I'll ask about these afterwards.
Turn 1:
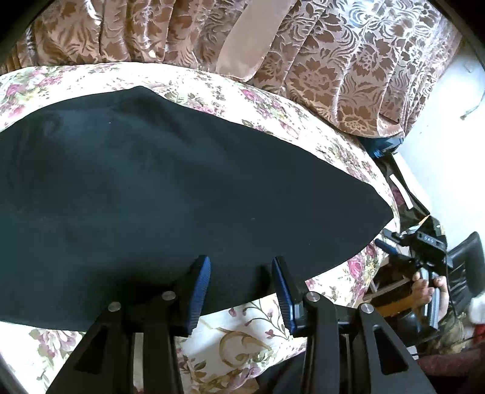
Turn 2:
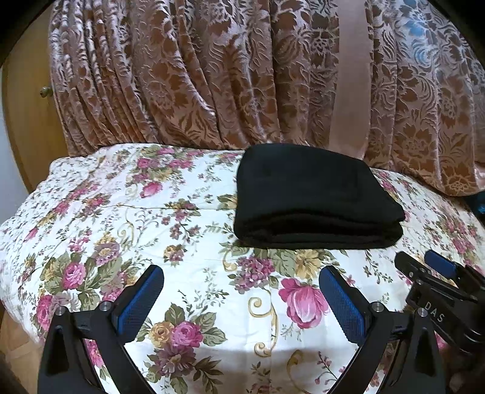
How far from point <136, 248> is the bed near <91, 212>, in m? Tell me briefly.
0.194 meters or so.

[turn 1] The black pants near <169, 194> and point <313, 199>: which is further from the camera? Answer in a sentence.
Point <313, 199> sits farther back.

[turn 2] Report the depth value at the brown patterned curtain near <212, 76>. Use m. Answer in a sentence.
The brown patterned curtain near <212, 76> sits about 0.385 meters away.

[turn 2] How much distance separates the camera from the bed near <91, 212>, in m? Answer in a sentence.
I'd estimate 0.318 meters.

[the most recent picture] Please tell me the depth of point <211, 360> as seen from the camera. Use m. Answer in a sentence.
I'd estimate 0.138 meters.

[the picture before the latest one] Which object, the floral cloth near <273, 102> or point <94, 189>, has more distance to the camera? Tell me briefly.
The floral cloth near <273, 102>, by depth.

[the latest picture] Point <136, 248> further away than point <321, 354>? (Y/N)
Y.

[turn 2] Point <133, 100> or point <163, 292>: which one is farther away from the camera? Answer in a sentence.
It's point <133, 100>.

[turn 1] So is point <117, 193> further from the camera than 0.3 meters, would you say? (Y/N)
N.

